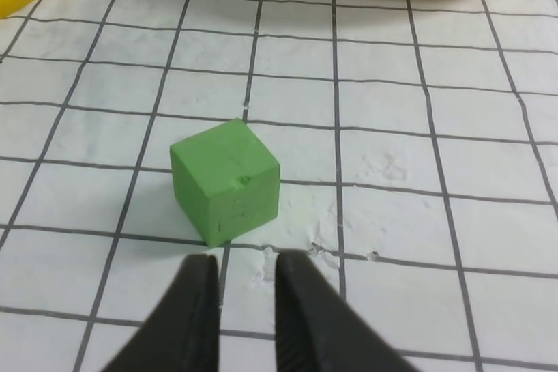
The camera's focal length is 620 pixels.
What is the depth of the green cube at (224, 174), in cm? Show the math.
Actual span ≈ 4.8 cm
Endpoints: (203, 131), (251, 230)
Span in the image = √((251 - 203)² + (230 - 131)²) = 110 px
Distance from the camera = focal length × actual span / span in the image = 620 × 4.8 / 110 = 27.1 cm
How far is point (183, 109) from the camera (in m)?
0.339
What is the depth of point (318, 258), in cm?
26.7
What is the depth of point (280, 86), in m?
0.355
